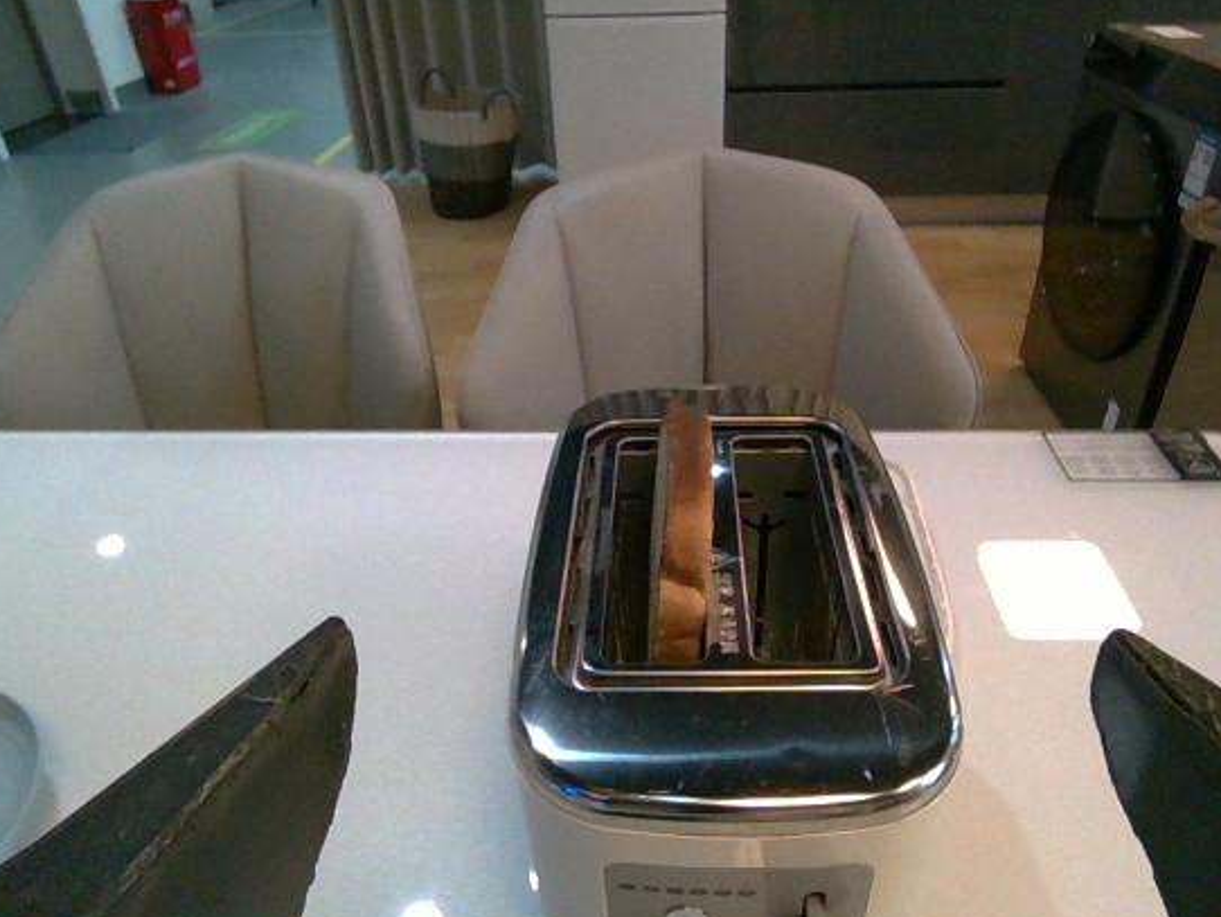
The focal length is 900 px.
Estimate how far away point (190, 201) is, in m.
0.942
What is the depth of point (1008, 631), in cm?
58.1
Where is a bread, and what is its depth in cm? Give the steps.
Pixel: (681, 557)
Opposite edges: (654, 531), (710, 533)
Size in pixels = √((710 - 654)² + (533 - 531)²) = 56 px
Actual size ≈ 2.1 cm
Depth = focal length × actual size / size in pixels = 900 × 2.1 / 56 = 33.8 cm
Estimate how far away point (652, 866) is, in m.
0.271
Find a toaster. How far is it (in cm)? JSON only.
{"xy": [726, 803], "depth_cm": 26.0}
